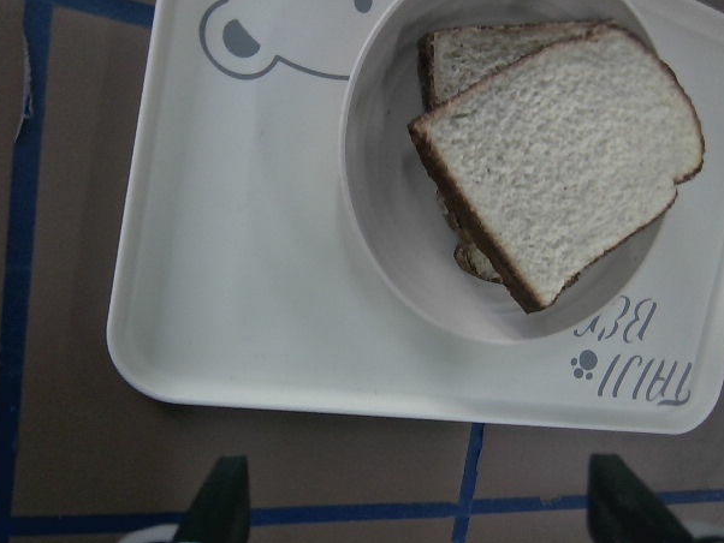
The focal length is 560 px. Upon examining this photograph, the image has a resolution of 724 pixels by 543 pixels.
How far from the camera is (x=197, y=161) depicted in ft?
0.843

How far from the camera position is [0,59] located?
23.0 cm

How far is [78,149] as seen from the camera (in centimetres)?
24.3

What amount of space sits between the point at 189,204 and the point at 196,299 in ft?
0.147

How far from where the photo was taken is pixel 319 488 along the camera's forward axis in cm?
30.4

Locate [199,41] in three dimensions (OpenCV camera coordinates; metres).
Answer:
(-0.072, -0.102, 0.248)

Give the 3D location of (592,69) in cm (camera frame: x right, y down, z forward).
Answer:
(10.6, -9.3, 25.4)

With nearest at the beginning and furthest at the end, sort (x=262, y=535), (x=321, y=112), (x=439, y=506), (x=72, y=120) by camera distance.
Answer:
(x=72, y=120) → (x=321, y=112) → (x=262, y=535) → (x=439, y=506)

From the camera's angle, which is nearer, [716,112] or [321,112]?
[321,112]

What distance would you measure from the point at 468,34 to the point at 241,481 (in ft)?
0.705

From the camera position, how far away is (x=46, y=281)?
0.809 feet

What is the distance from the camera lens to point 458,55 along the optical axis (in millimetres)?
257

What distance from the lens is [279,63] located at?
0.261m

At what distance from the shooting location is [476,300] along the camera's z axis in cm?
30.1

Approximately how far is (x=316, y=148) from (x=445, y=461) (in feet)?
0.639

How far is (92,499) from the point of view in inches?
10.45

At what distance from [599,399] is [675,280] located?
0.093m

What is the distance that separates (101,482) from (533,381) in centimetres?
24.0

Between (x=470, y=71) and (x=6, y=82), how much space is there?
0.200m

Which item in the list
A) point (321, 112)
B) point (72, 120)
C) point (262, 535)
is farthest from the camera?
point (262, 535)

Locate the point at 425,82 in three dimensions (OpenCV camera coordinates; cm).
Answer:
(3.0, -9.1, 26.7)

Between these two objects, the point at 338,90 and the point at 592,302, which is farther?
the point at 592,302

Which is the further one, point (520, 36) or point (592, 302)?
point (592, 302)
